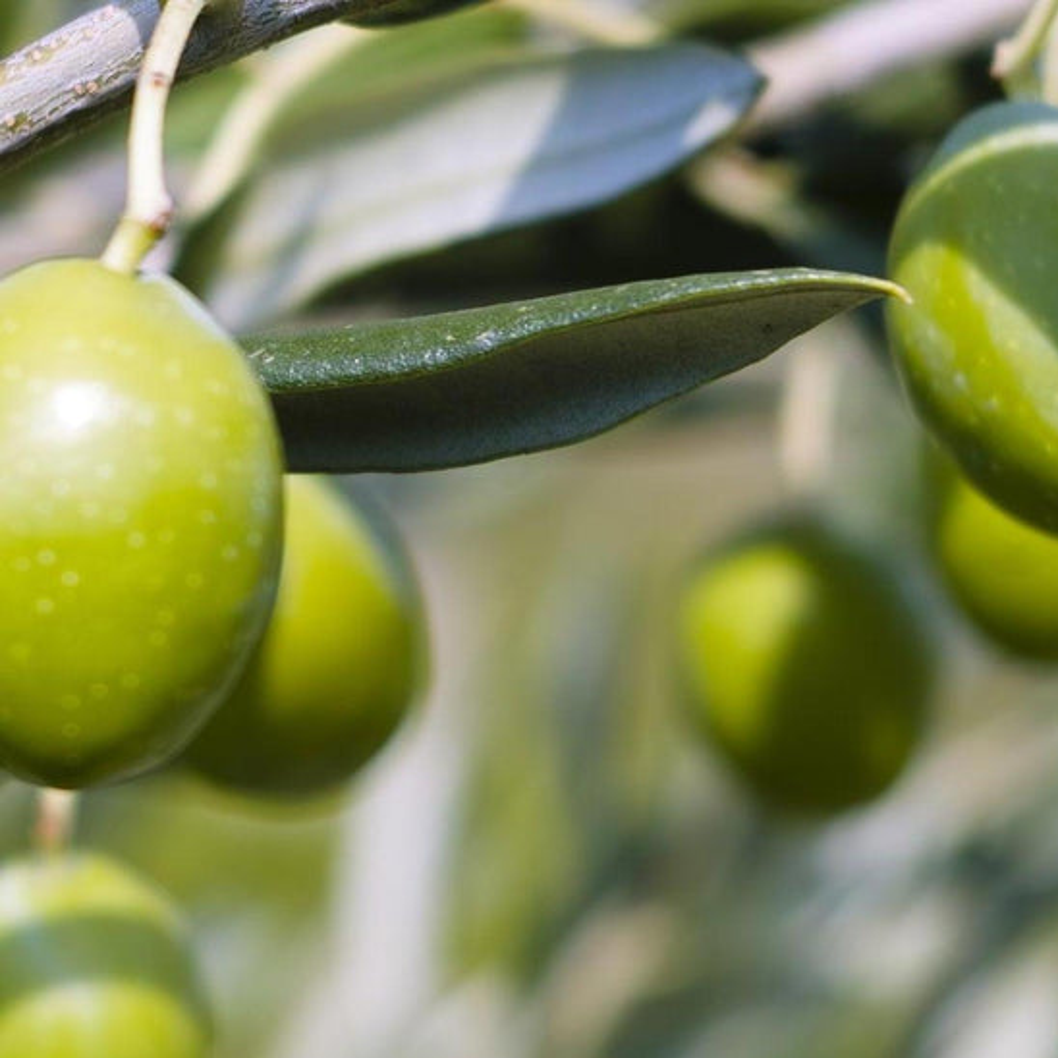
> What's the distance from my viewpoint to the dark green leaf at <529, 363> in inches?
The depth is 7.4 in.
